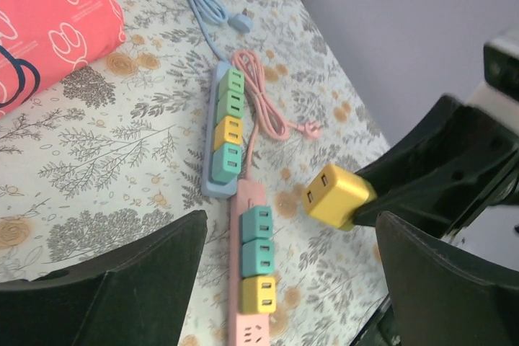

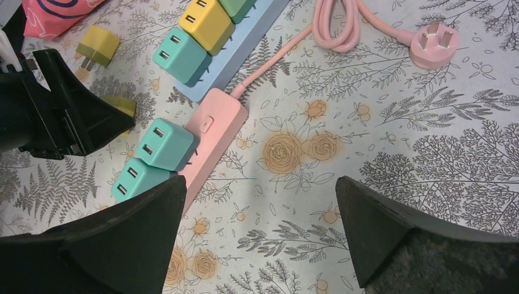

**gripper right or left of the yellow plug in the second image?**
right

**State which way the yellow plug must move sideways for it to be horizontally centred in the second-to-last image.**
left

